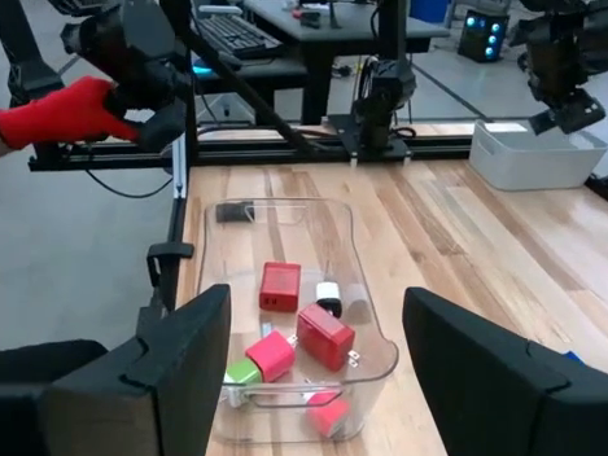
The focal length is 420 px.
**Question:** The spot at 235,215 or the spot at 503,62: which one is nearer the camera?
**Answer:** The spot at 235,215.

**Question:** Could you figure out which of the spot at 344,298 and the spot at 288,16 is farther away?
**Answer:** The spot at 288,16.

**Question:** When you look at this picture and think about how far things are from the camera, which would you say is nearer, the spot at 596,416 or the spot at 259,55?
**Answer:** The spot at 596,416.

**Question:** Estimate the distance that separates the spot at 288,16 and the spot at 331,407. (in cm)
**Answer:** 124.1 centimetres.

